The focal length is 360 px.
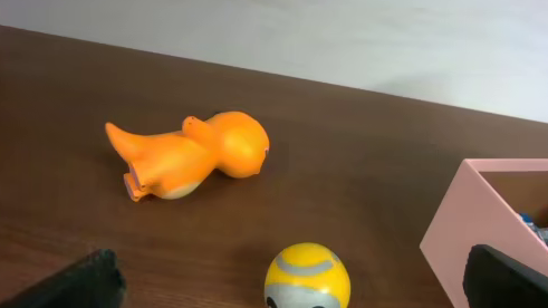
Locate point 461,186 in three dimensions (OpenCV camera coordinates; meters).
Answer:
(0.146, 0.026, 0.273)

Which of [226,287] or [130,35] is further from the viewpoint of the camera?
[130,35]

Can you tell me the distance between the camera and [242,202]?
0.35m

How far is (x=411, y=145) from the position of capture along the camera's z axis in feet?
1.58

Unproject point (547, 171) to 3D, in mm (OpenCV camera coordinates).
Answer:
(220, 14, 276)

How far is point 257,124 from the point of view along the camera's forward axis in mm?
364

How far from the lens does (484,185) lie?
25.0cm

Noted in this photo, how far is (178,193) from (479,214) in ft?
0.80

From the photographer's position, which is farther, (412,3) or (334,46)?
(334,46)

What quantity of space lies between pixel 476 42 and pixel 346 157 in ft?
1.04

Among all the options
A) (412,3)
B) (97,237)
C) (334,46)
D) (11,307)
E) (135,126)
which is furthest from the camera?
(334,46)

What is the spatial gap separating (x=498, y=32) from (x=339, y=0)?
10.00 inches

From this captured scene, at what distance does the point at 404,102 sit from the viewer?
0.59 meters

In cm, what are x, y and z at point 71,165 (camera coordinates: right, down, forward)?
(-19.8, 1.1, 36.9)

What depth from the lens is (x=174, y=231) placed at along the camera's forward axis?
31.5 cm

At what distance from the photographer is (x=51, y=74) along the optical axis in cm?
52.4

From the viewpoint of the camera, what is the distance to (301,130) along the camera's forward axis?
47.9 centimetres

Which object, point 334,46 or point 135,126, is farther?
point 334,46

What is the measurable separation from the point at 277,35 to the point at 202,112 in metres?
0.20

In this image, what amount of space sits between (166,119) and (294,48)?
0.832 feet

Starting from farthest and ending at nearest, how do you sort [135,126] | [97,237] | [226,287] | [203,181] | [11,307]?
[135,126] → [203,181] → [97,237] → [226,287] → [11,307]

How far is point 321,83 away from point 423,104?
6.98 inches

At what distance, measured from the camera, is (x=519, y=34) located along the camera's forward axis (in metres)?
0.53
